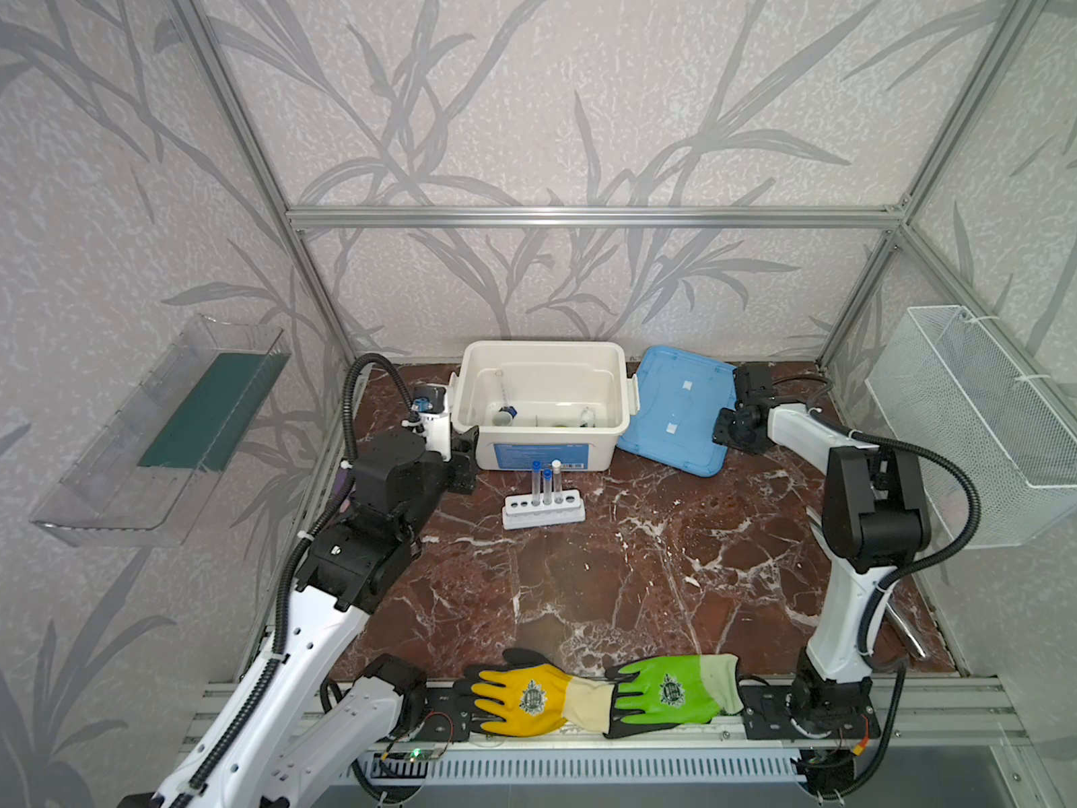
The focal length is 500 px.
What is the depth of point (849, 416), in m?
1.20
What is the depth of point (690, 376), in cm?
122.6
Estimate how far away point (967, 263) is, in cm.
85.2
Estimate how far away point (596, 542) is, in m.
0.94
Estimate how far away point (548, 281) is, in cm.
111.6
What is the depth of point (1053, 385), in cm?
69.2
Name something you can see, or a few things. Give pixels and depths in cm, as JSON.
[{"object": "white test tube rack", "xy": [519, 513], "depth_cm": 94.6}, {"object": "test tube cork stopper", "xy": [556, 464], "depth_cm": 86.2}, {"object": "blue plastic bin lid", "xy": [682, 395], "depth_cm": 117.7}, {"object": "white plastic storage bin", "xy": [522, 405], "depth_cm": 113.8}, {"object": "aluminium frame", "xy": [975, 710], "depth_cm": 77.5}]
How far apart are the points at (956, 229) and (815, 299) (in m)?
0.31
